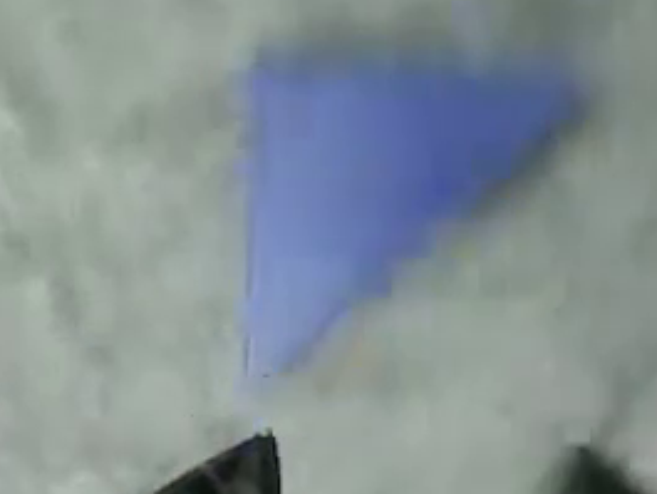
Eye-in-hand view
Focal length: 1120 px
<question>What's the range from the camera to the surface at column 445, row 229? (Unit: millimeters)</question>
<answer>162 millimeters</answer>
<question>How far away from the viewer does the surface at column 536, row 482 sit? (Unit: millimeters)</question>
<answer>169 millimeters</answer>
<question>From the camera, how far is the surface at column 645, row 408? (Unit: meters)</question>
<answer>0.165 meters</answer>
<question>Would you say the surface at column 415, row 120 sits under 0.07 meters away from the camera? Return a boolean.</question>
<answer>false</answer>
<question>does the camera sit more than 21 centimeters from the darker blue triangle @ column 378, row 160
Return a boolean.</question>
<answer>false</answer>
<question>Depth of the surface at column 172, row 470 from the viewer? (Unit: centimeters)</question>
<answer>17.3 centimeters</answer>
